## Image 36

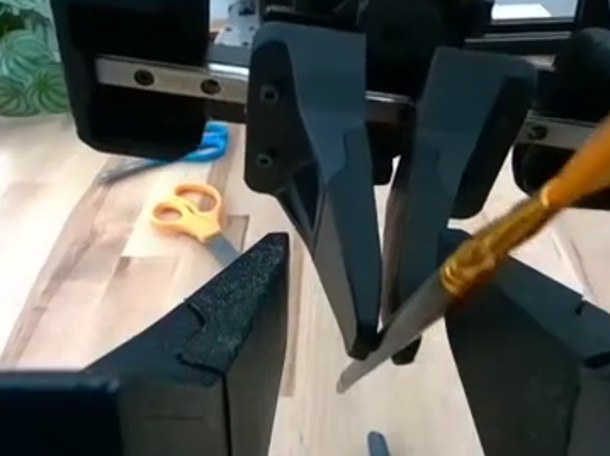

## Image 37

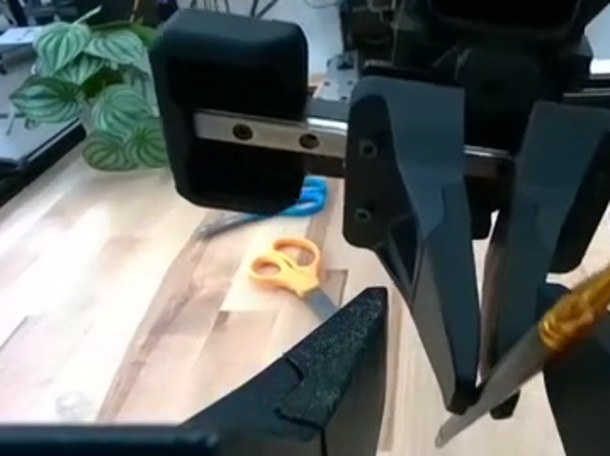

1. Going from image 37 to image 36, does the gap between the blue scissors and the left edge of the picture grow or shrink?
shrink
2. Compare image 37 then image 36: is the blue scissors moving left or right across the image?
left
